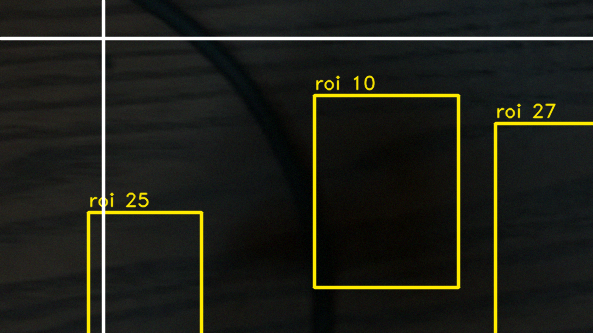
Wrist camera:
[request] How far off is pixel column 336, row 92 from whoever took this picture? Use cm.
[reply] 12.7 centimeters.
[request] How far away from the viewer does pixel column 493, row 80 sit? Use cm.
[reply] 12.4 centimeters.
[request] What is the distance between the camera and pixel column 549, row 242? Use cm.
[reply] 12.3 centimeters.
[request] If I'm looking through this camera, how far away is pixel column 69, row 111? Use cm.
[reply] 13.4 centimeters.
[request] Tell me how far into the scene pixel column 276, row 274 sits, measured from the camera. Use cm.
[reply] 13.0 centimeters.
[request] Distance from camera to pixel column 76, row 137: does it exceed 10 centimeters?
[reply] Yes.
